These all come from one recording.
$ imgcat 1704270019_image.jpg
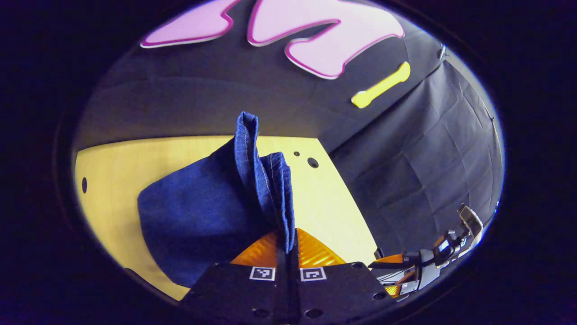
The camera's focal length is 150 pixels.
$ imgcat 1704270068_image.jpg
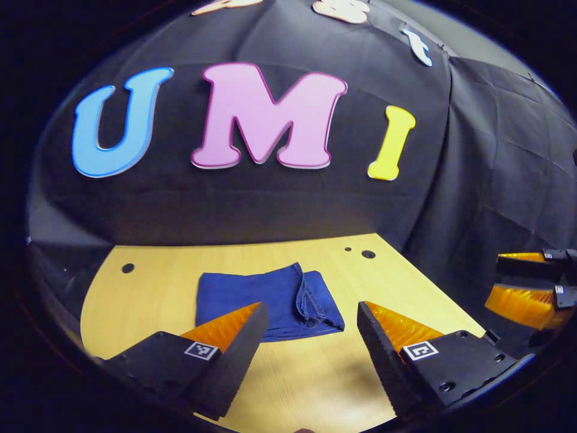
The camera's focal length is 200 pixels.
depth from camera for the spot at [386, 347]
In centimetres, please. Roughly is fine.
7 cm
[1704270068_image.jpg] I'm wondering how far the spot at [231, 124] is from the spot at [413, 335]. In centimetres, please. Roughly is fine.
47 cm
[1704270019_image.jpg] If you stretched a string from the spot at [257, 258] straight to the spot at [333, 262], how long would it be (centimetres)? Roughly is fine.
5 cm
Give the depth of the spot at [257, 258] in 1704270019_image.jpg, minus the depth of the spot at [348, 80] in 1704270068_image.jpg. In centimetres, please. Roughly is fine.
-26 cm
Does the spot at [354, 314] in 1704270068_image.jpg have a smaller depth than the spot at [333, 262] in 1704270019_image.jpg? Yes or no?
No
